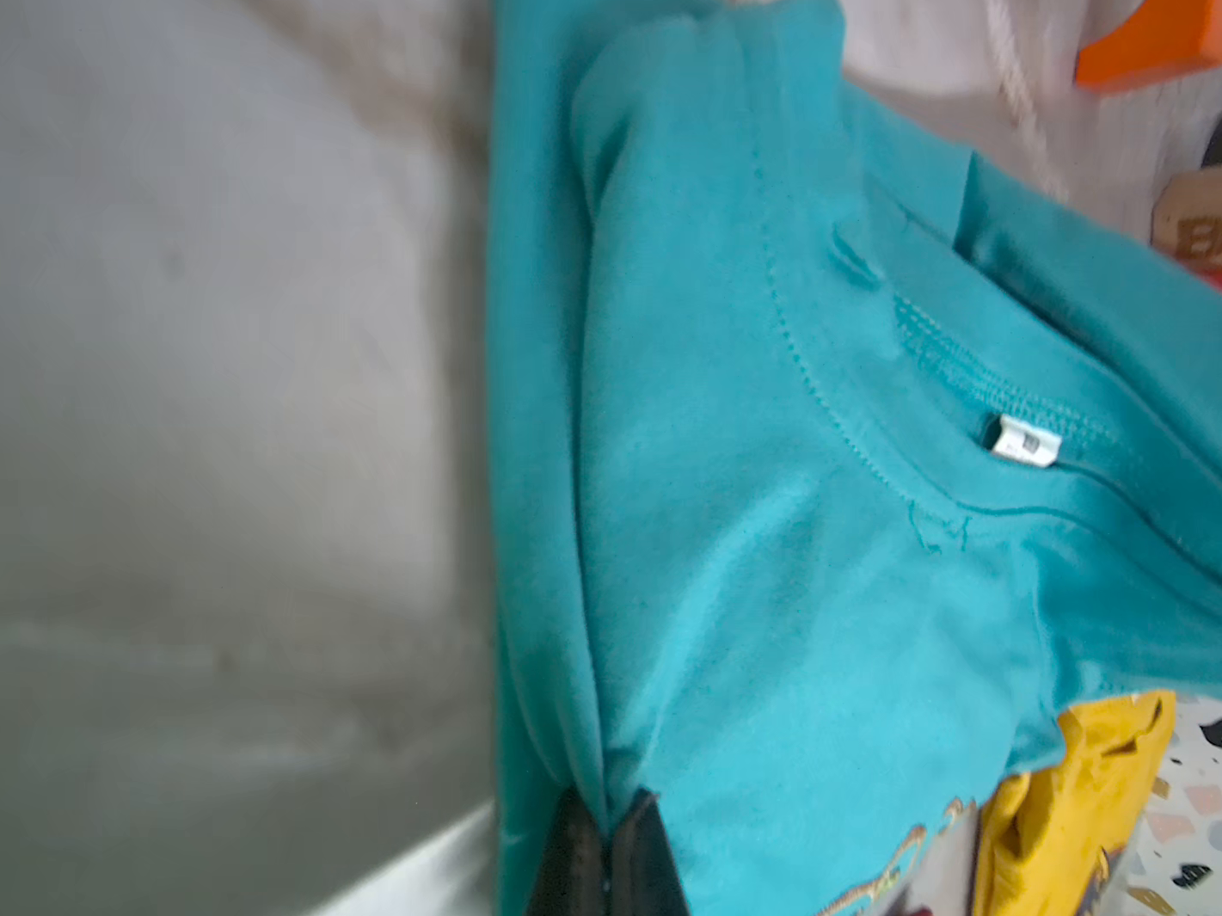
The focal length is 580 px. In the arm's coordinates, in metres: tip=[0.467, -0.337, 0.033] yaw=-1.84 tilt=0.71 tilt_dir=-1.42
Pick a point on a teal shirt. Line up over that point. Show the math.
Teal shirt: at (782, 491)
Going straight down, the gripper lands at: (581, 779)
Offset right in the image ~ 0.027 m
Offset up in the image ~ 0.048 m
Image right, in the arm's axes = (cos(yaw), sin(yaw)) = (cos(-1.84), sin(-1.84)) = (-0.266, -0.964)
Image up, in the arm's axes = (-sin(yaw), cos(yaw)) = (0.964, -0.266)
Move = offset right * image right + offset up * image up = 0.027 * (-0.266, -0.964) + 0.048 * (0.964, -0.266) = (0.039, -0.039) m
New position = tip + move = (0.467, -0.337) + (0.039, -0.039) = (0.506, -0.376) m
Length of the move = sqrt(0.039**2 + (-0.039)**2) = 0.055 m
Already lined up (within 0.02 m)? 0.055 >= 0.02, so no
